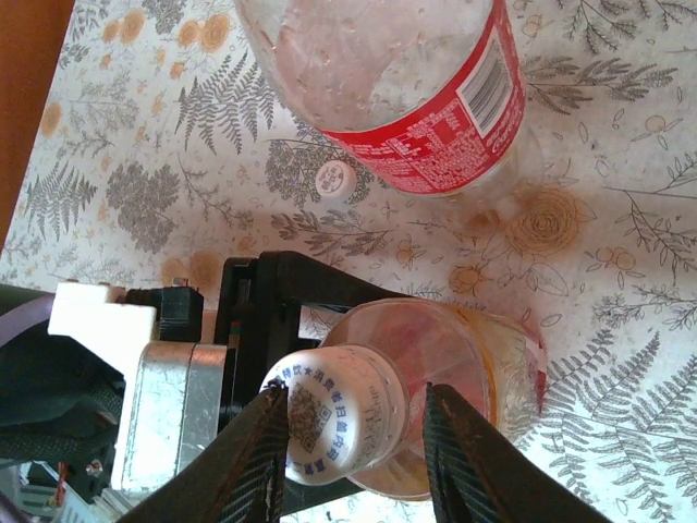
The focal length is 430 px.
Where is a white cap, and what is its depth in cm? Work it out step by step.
Position in the image: (346, 394)
Edges: (325, 348), (355, 471)
Apparent size = √((355 − 325)² + (471 − 348)²) = 127 px
True size ≈ 2.7 cm
Depth = focal length × true size / apparent size = 430 × 2.7 / 127 = 9.1 cm
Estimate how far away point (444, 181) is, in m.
0.16
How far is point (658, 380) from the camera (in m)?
0.21
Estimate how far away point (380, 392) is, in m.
0.10
